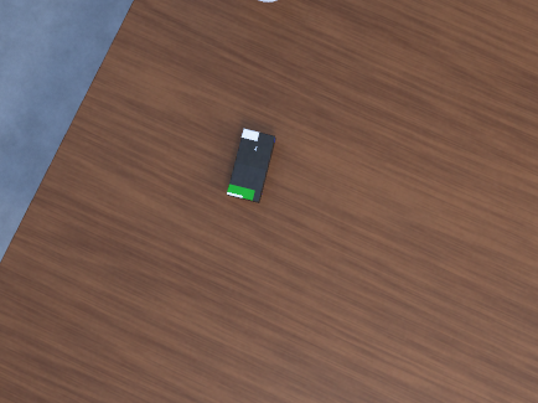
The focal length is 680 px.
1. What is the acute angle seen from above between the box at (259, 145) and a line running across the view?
76 degrees
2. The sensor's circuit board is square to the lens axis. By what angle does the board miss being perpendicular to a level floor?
85 degrees
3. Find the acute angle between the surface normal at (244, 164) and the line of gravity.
0 degrees
